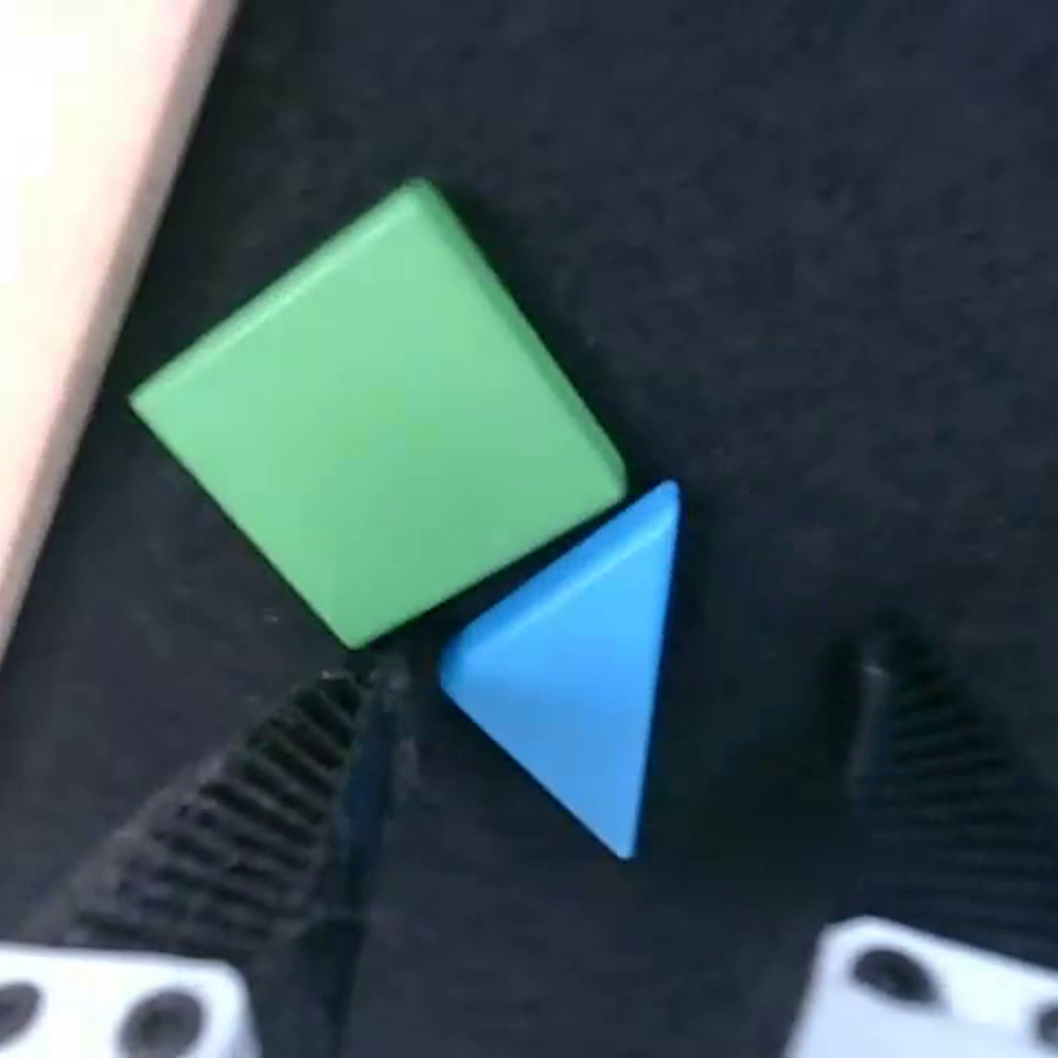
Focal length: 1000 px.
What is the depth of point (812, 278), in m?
0.105
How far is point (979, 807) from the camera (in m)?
0.094
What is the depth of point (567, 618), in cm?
11.9
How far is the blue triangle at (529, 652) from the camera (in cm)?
12.4
